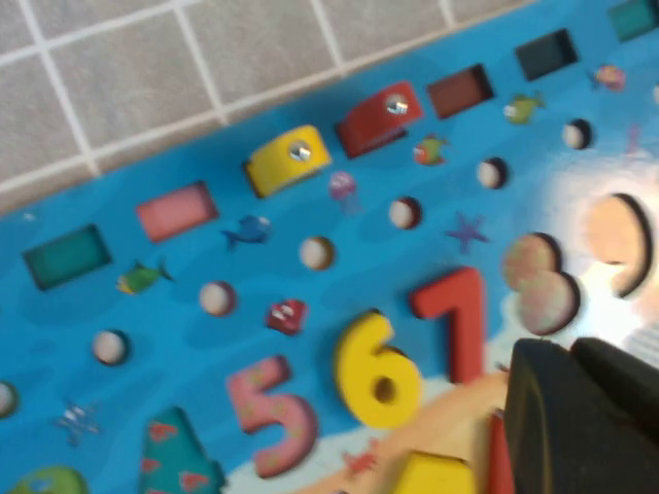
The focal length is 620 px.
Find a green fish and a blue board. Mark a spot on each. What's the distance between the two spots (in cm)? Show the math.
Green fish: at (140, 277), depth ≈ 21.5 cm
Blue board: at (186, 350), depth ≈ 21.8 cm
Difference across the image ≈ 3.0 cm
Depth difference = 21.8 - 21.5 = 0.3 cm
Distance = √(difference across the image² + depth difference²) = √(3.0² + 0.3²) = 3.0 cm
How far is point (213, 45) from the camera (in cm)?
22.6
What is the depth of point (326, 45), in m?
0.233
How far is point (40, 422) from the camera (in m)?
0.209
